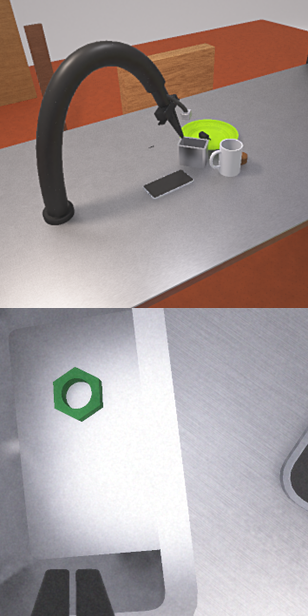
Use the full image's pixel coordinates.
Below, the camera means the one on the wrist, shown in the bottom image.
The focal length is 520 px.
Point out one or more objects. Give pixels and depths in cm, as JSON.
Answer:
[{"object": "bin", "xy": [22, 456], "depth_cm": 18.4}, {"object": "nut", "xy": [63, 389], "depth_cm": 17.7}]

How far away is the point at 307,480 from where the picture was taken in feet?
0.576

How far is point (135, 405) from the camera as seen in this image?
18.3 centimetres

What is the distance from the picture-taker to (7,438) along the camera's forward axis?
171 mm

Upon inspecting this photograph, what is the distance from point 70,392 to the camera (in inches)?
7.22

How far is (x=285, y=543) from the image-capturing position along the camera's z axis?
0.603 feet

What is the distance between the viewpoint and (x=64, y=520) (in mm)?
183

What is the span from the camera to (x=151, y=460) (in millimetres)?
107
